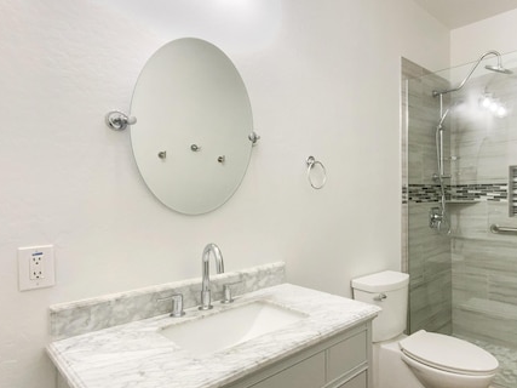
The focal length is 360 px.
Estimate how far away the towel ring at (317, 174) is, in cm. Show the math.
Edges: (312, 155), (317, 190)
Actual size ≈ 17.4 cm
Apparent size = √((317 − 312)² + (190 − 155)²) = 35 px
Depth = focal length × actual size ÷ apparent size = 360 × 17.4 ÷ 35 = 179.0 cm
